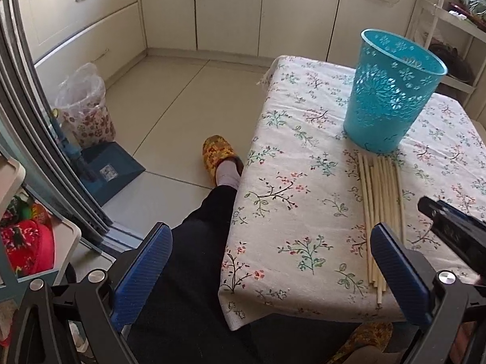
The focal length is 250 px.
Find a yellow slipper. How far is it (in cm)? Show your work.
Pixel: (216, 149)
Edge pixels: (204, 165), (234, 151)
Apparent size = √((234 − 204)² + (165 − 151)²) = 33 px
Real size ≈ 11.6 cm
Distance from the camera = focal length × real size ÷ apparent size = 250 × 11.6 ÷ 33 = 87.9 cm
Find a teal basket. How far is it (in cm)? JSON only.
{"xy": [396, 79], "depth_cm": 26.0}
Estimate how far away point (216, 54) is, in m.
1.317
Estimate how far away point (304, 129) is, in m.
0.377
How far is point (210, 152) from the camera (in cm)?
84.1
